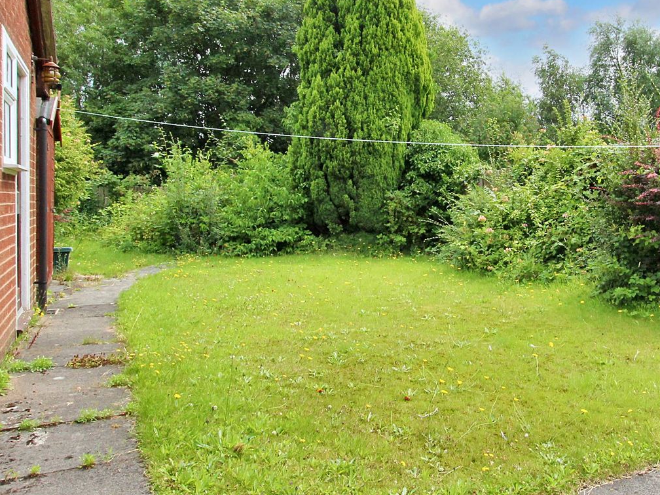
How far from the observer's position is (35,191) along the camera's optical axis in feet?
23.9

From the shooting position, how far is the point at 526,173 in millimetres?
10175

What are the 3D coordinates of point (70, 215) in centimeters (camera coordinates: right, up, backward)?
(-604, 83, -1563)

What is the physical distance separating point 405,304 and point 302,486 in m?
4.44

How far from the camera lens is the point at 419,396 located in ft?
13.2

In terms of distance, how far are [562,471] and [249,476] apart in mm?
1444

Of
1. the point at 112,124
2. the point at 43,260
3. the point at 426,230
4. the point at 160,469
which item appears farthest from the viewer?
the point at 112,124

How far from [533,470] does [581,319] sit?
3493mm

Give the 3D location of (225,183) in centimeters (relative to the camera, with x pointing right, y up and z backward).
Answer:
(-208, 138, -1303)

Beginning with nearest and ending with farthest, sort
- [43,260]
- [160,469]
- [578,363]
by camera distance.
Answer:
[160,469], [578,363], [43,260]

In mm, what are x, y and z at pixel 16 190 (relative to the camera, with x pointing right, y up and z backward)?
(-2789, 551, -6020)

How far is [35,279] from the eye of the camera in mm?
7405

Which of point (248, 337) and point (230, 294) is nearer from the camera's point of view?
point (248, 337)

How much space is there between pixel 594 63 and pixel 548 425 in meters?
27.2

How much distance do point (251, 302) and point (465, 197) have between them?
4765 millimetres

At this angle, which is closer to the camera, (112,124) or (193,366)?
(193,366)

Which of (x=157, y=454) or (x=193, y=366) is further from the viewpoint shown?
(x=193, y=366)

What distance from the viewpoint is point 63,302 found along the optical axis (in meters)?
7.86

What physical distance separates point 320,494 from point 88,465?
3.79 ft

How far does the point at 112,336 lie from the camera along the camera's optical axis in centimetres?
593

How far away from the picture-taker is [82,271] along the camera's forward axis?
1073 centimetres

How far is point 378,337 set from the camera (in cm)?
562

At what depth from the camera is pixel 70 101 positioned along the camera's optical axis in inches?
735
